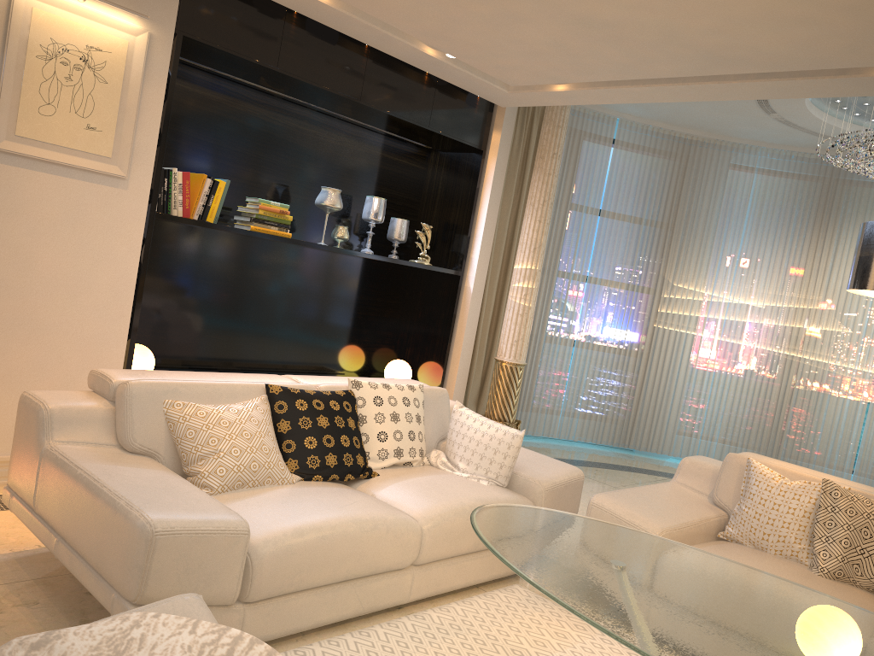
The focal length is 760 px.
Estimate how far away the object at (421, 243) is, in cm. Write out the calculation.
Edges: (426, 223), (420, 263)
Physical span ≈ 29.3 cm
Span in pixels = √((426 - 420)² + (263 - 223)²) = 40 px
Distance = focal length × physical span / span in pixels = 760 × 29.3 / 40 = 556.7 cm
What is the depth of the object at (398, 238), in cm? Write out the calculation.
Edges: (400, 218), (392, 258)
Physical span ≈ 30.8 cm
Span in pixels = √((400 - 392)² + (258 - 218)²) = 41 px
Distance = focal length × physical span / span in pixels = 760 × 30.8 / 41 = 570.9 cm
